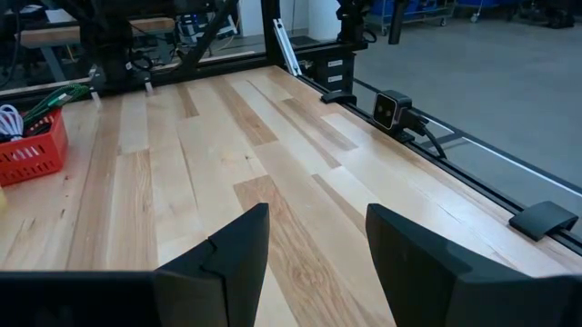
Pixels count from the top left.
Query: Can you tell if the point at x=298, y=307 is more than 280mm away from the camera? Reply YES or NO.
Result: NO
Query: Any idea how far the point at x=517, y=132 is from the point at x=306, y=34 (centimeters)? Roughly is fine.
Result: 355cm
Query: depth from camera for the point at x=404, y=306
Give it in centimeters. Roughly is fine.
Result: 8cm
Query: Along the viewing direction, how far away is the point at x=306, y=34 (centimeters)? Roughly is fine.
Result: 472cm
